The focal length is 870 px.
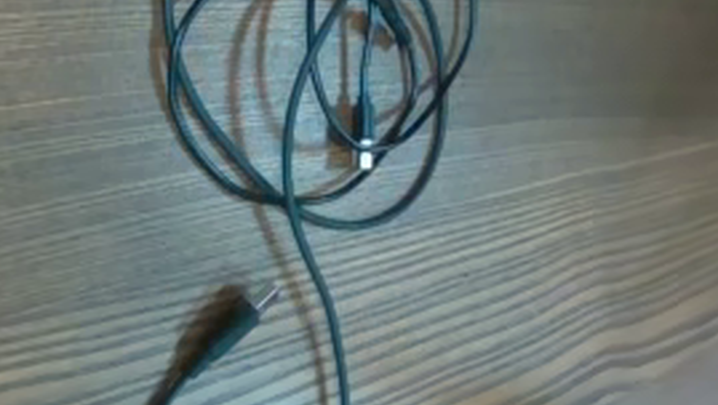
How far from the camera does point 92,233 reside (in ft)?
0.99

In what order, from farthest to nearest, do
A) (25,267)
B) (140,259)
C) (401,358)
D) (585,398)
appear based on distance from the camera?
(585,398) > (401,358) > (140,259) > (25,267)

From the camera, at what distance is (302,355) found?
0.38 meters

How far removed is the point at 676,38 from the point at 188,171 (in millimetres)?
386

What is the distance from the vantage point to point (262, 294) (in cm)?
36.1

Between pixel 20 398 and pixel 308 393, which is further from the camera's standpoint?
pixel 308 393

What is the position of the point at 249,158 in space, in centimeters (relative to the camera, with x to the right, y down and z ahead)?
(-4.5, -1.8, 35.0)

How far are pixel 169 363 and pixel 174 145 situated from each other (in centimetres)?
8.4

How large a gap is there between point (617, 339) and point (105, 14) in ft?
1.30

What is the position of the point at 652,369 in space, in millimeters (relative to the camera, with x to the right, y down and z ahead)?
(190, 109, 599)

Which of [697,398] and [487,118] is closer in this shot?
[487,118]

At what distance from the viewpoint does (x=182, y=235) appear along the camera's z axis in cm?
33.0

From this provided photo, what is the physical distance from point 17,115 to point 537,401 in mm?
344

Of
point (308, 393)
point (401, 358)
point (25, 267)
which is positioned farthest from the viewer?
point (401, 358)

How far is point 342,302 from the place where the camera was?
393 mm

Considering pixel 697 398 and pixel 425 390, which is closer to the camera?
pixel 425 390

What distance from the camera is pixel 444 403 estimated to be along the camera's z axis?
1.476ft

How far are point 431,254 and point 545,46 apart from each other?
0.14 m

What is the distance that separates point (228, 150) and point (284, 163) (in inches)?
1.14

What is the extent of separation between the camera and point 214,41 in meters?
0.33

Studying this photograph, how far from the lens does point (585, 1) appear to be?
510 mm

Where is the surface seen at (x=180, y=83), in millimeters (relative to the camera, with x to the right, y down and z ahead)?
(-69, -45, 324)

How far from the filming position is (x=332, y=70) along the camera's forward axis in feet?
1.24
